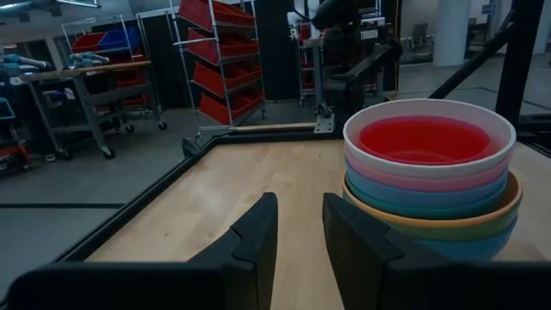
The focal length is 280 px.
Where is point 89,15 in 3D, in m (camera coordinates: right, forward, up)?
(-2.906, 4.249, 2.189)

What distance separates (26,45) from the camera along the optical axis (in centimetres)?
376.0

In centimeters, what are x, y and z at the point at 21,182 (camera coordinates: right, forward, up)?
(-255.6, 274.7, -25.0)

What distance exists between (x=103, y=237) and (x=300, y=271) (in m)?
0.312

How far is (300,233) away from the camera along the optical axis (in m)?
0.379

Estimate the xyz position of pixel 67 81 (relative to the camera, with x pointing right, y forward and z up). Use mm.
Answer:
(-2581, 3388, 940)

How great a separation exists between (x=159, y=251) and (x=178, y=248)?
0.084 feet

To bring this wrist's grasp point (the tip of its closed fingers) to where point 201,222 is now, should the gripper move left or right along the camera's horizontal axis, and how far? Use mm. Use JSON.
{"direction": "left", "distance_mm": 130}

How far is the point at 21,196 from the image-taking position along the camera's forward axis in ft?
7.971

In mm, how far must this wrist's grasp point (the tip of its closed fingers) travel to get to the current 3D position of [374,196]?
167

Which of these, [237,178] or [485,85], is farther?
[485,85]

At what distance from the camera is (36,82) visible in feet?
10.358

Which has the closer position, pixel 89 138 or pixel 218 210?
pixel 218 210

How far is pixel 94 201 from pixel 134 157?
36.96 inches

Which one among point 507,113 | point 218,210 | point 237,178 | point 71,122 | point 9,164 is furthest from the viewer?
point 71,122

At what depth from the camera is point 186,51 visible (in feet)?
10.502

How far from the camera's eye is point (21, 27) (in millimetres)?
3700

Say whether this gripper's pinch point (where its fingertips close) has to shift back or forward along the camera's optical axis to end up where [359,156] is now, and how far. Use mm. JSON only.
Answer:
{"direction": "forward", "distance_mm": 147}

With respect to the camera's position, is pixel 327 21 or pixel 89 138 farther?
pixel 89 138

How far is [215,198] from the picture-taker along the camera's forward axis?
1.639ft

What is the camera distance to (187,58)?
3.443 metres

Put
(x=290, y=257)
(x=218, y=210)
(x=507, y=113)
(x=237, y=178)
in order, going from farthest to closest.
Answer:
(x=507, y=113), (x=237, y=178), (x=218, y=210), (x=290, y=257)

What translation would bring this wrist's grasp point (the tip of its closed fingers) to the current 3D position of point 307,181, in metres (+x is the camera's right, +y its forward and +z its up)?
(0.046, 0.406, -0.024)

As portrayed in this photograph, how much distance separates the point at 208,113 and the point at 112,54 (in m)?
2.125

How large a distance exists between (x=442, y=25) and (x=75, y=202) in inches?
226.46

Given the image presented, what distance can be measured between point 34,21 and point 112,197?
3403 mm

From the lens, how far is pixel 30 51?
3.794 m
